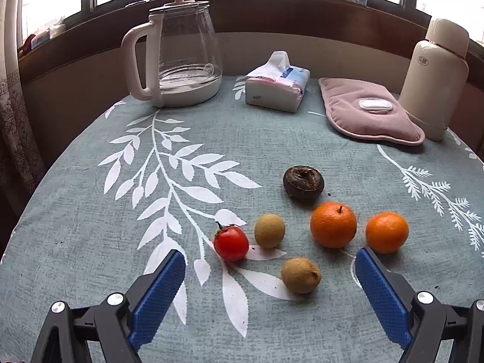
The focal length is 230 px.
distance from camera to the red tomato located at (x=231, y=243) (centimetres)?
16.7cm

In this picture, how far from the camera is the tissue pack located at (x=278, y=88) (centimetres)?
34.7cm

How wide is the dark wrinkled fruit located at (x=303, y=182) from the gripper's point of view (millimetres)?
41mm

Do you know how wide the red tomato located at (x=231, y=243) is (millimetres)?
28mm

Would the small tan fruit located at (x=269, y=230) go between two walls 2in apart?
Yes

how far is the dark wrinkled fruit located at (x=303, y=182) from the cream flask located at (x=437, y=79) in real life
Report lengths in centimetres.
34.1cm

